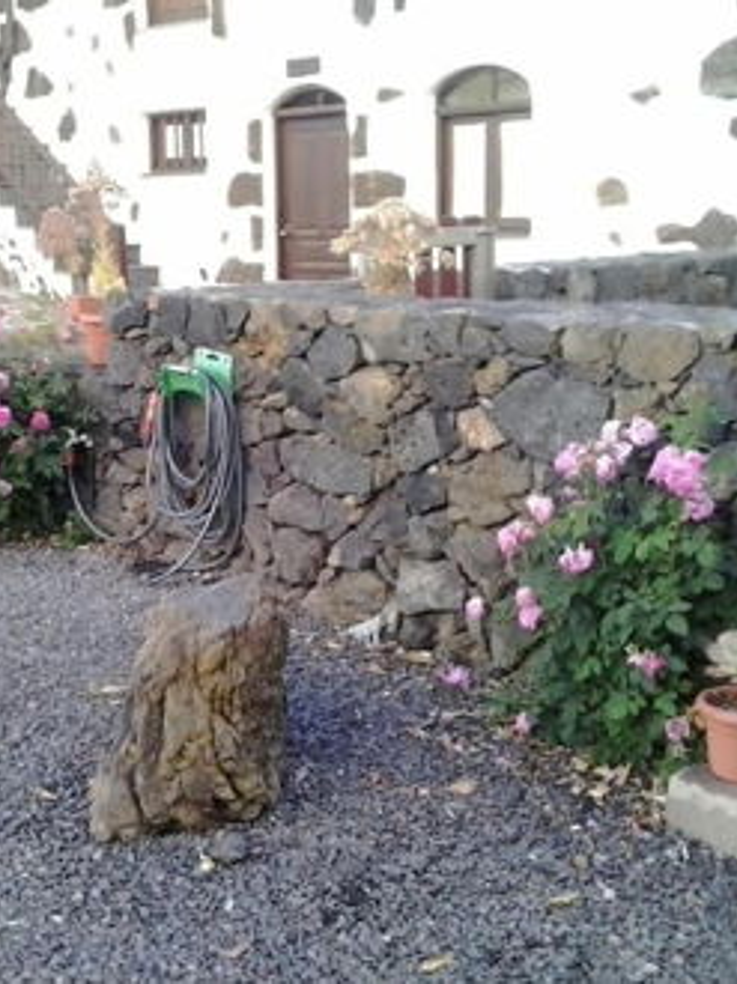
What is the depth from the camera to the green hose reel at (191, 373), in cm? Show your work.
Edges: (157, 374), (235, 374)
Physical size parallel to the image plane: about 28.4 cm
Size in pixels = 235 - 157 = 78 px
Focal length: about 1420 px
Depth = focal length * physical size / size in pixels = 1420 * 28.4 / 78 = 517.0 cm
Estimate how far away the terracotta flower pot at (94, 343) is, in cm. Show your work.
Edges: (91, 313), (101, 366)
Physical size parallel to the image plane: about 22.9 cm
Size in pixels = sqrt((101 - 91)^2 + (366 - 313)^2) = 54 px
Depth = focal length * physical size / size in pixels = 1420 * 22.9 / 54 = 602.2 cm
